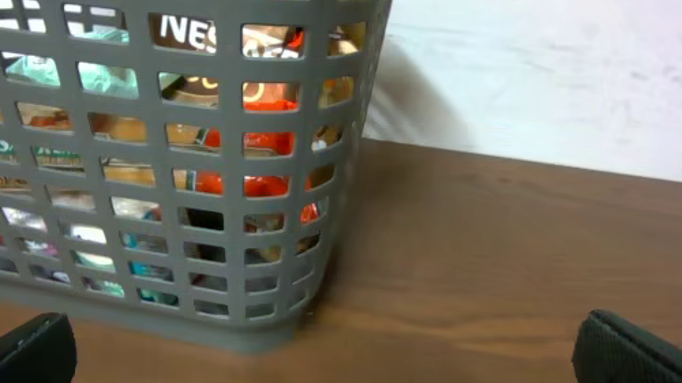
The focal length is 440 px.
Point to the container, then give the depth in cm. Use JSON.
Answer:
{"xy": [132, 151], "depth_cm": 19.7}

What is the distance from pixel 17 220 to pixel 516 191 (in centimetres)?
49.0

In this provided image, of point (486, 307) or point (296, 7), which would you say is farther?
point (486, 307)

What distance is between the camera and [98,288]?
0.900 ft

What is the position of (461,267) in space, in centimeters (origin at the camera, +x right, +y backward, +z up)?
(10.8, -39.8, -6.8)

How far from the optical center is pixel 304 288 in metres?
0.278

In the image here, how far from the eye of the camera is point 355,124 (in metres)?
0.222

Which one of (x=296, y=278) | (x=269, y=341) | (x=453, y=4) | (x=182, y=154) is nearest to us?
(x=182, y=154)

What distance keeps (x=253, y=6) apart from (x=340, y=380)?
9.15 inches

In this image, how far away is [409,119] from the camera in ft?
2.039

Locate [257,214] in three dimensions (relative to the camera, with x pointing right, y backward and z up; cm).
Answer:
(-4.3, -22.5, -1.2)

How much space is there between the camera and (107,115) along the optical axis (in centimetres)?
20.0

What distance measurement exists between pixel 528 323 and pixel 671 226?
273mm

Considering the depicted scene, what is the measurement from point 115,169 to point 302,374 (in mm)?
173

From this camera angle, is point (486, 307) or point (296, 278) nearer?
point (296, 278)

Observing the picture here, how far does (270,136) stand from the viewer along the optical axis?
0.203m

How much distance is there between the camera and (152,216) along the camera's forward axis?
0.755 feet

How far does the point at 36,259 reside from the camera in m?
0.258
